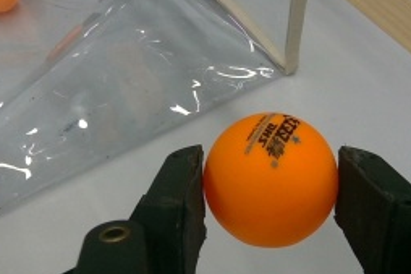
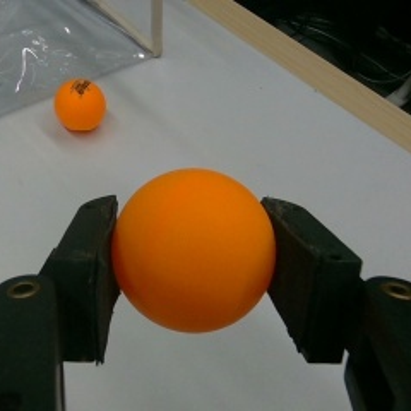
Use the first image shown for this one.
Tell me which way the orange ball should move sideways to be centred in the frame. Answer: left
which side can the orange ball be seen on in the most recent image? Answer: left
